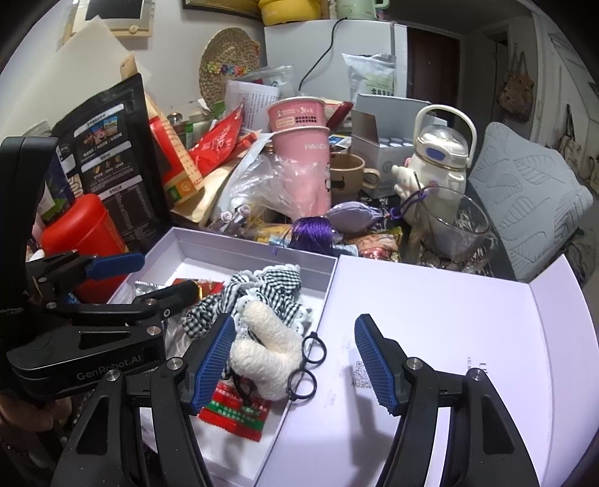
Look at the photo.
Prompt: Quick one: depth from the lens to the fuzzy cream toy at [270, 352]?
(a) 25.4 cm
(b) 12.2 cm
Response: b

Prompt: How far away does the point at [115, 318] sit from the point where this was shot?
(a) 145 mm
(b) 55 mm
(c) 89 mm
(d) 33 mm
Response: c

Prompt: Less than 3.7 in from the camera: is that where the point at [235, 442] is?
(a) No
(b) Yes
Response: a

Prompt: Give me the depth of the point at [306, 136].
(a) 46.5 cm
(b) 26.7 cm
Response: b

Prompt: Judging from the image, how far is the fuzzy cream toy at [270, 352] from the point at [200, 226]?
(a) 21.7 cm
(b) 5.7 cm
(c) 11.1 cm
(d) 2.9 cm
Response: a

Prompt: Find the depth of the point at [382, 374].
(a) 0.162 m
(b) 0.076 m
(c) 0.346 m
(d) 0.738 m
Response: b

